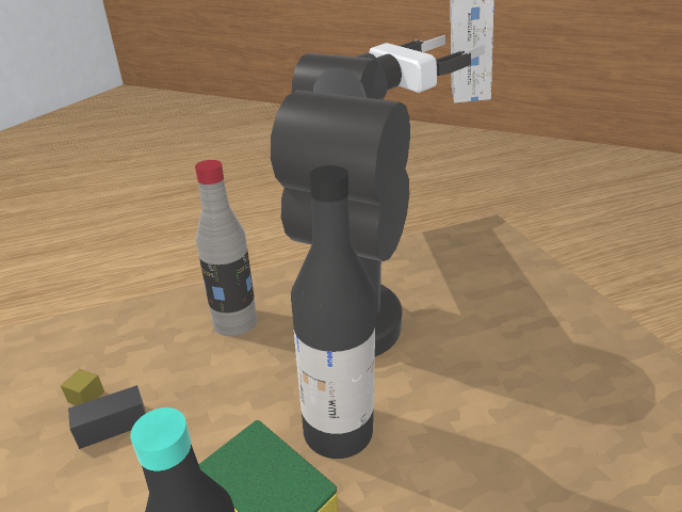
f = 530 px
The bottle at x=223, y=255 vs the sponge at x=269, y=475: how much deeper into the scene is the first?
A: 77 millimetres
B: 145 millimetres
B
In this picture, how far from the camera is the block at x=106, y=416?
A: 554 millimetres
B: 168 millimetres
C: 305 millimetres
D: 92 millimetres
A
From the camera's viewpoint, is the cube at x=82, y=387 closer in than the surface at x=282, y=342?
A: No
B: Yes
B
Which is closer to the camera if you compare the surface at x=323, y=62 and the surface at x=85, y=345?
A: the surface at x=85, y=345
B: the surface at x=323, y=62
A
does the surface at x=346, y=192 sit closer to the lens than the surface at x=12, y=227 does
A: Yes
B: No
A
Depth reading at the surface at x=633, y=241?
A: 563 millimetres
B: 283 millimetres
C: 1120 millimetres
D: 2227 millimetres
D
